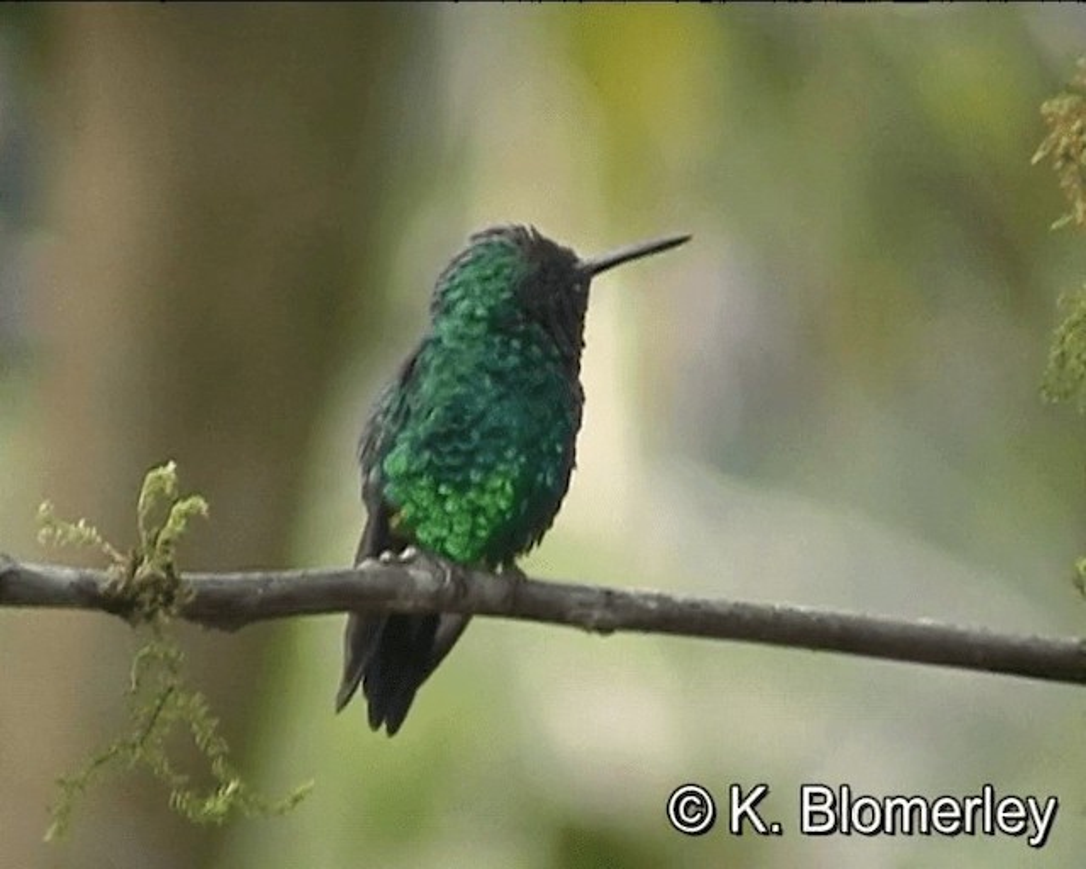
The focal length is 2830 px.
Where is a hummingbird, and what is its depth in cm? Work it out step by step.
Pixel: (474, 440)
Endpoints: (372, 725), (550, 241)
Apparent span = sqrt((550 - 372)^2 + (725 - 241)^2) = 516 px
Actual span: about 7.3 cm
Distance from the camera = focal length * actual span / apparent span = 2830 * 7.3 / 516 = 40.0 cm
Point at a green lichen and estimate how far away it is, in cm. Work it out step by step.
Pixel: (156, 669)
Endpoints: (146, 476), (184, 815)
Apparent span = sqrt((184 - 146)^2 + (815 - 476)^2) = 341 px
Actual span: about 4.4 cm
Distance from the camera = focal length * actual span / apparent span = 2830 * 4.4 / 341 = 36.5 cm
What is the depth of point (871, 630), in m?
0.361
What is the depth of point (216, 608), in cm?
33.2
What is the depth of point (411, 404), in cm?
39.9
